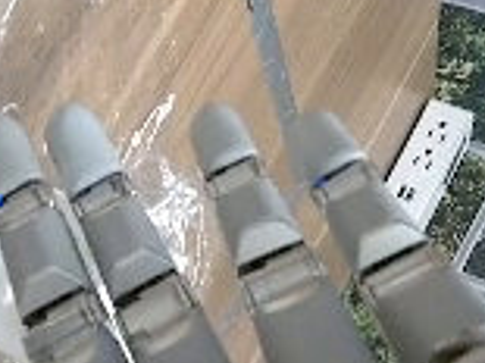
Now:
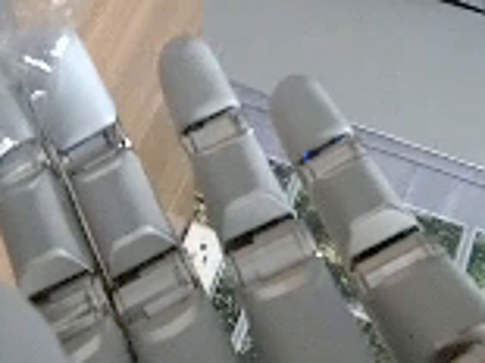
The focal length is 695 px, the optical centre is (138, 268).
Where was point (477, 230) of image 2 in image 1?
out of view
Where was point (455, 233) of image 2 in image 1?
out of view
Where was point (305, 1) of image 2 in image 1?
out of view
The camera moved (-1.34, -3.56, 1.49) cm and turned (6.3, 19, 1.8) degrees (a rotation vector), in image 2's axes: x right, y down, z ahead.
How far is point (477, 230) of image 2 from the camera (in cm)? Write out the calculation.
Match in image 1: out of view, so can't triangulate
Estimated depth ≈ 78.2 cm
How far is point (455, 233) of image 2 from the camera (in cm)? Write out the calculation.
Match in image 1: out of view, so can't triangulate
Estimated depth ≈ 78.3 cm
